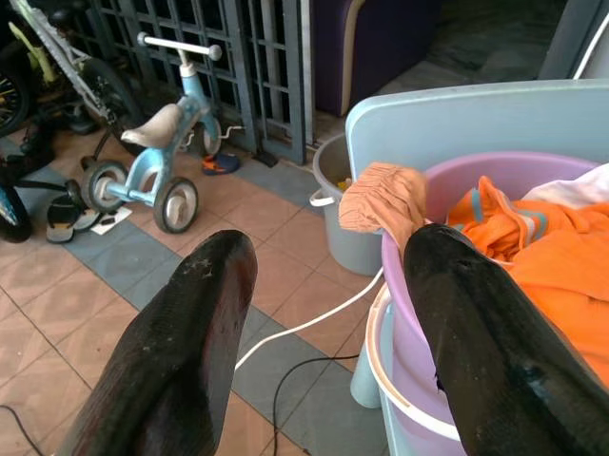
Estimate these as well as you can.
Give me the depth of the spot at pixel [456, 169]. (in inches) It's about 17.1 inches away.
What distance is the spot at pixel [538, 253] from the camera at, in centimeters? Roughly 29.4 centimeters from the viewpoint.
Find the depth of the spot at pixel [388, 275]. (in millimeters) The depth is 319 millimeters.
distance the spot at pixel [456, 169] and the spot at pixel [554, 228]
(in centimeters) Roughly 12.7 centimeters in a straight line.
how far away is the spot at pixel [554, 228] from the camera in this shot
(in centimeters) Somewhere near 33.9 centimeters.
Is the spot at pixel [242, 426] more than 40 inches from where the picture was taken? No
